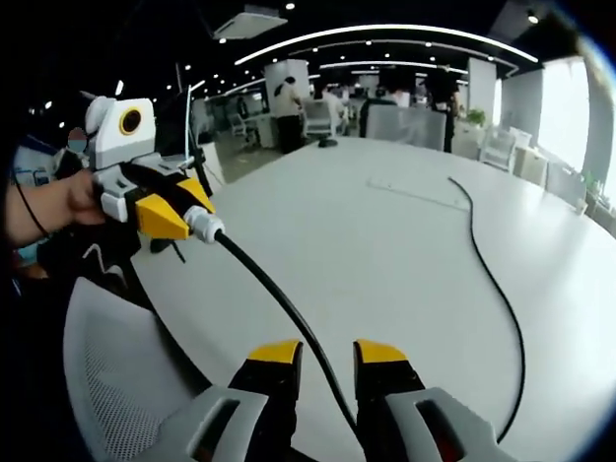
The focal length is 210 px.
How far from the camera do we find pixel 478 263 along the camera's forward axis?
0.941 feet

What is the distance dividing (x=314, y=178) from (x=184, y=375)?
1.993 feet

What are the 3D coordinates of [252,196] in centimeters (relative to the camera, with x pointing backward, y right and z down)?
(-59.3, -16.2, -10.2)

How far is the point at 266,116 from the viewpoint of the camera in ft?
11.393

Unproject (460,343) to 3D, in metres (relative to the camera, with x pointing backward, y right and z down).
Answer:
(-0.189, 0.199, 0.146)

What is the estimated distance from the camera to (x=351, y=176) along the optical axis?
0.630 meters

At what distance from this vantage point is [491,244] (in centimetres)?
31.6

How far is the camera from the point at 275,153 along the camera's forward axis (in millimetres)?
3643

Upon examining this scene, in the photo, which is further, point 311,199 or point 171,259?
point 311,199

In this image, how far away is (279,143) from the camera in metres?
3.669

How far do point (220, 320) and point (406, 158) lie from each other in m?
0.853

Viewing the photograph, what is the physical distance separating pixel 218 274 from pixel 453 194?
0.633 m

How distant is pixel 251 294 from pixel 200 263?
0.152 meters

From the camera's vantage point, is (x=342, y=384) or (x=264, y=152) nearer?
(x=342, y=384)

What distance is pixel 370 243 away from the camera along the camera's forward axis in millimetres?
371

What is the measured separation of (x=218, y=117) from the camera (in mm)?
4513

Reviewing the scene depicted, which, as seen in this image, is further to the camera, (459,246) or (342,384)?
(459,246)
